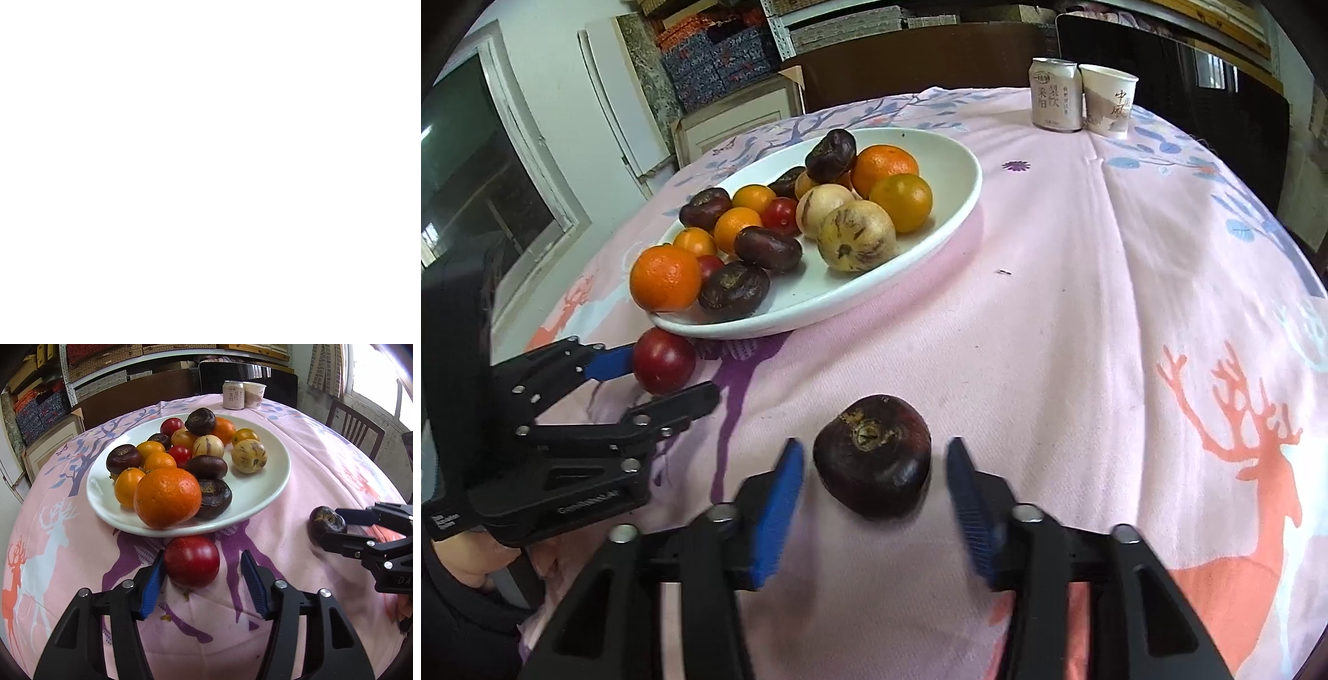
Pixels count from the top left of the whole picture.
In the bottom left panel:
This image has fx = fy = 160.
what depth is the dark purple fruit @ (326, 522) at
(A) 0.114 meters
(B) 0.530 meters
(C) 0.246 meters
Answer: A
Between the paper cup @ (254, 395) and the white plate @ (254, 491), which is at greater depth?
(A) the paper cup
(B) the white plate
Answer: A
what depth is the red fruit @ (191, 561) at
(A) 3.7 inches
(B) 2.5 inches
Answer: A
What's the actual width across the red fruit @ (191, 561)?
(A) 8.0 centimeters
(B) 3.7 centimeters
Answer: B
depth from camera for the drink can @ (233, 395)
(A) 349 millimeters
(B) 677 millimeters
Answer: A
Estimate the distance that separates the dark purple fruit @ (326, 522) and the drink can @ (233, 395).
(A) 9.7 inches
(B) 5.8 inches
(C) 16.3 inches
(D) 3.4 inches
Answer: C
